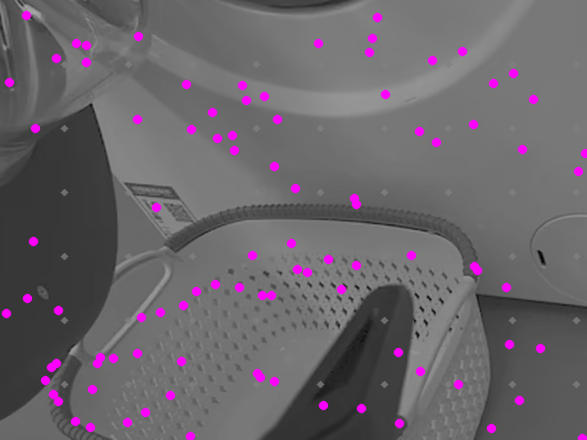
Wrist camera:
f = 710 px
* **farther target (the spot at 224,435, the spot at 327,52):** the spot at 224,435
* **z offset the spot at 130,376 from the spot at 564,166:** 15.8 cm
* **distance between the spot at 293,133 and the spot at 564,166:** 21.0 cm
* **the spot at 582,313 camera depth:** 54.1 cm
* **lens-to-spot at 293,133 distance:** 55.1 cm
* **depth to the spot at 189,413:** 62.2 cm
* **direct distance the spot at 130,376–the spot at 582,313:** 34.8 cm
